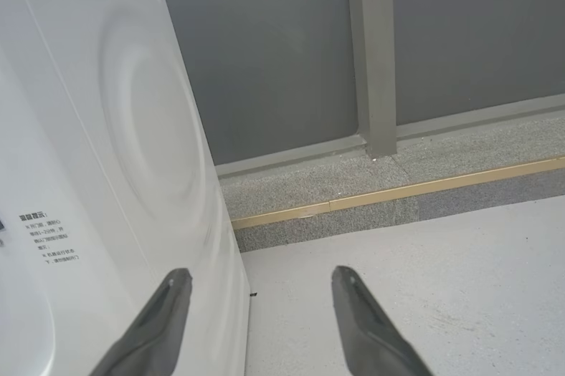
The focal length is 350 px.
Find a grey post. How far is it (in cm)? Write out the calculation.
Pixel: (380, 78)
Opposite edges: (354, 64), (394, 62)
Apparent size = sqrt((394 - 354)^2 + (64 - 62)^2) = 40 px
Physical size ≈ 10.5 cm
Distance from the camera = focal length * physical size / apparent size = 350 * 10.5 / 40 = 91.9 cm
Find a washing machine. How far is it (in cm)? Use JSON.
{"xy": [13, 196], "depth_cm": 26.1}
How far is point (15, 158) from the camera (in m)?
0.25
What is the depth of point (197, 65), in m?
1.01
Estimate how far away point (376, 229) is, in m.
0.98
